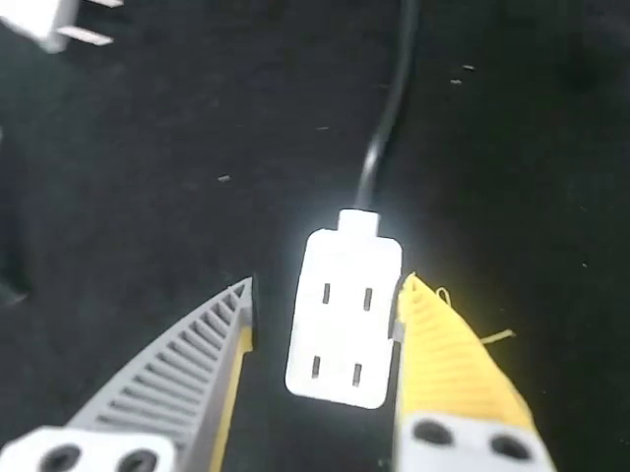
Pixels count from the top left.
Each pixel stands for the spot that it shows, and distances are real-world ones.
Now find how far pixel [49, 239] is from pixel [446, 336].
Answer:
About 4.7 inches
Estimate depth: pixel [460, 146].
Answer:
About 6.0 inches
Need depth of pixel [446, 336] from the camera.
Answer:
About 4.0 inches
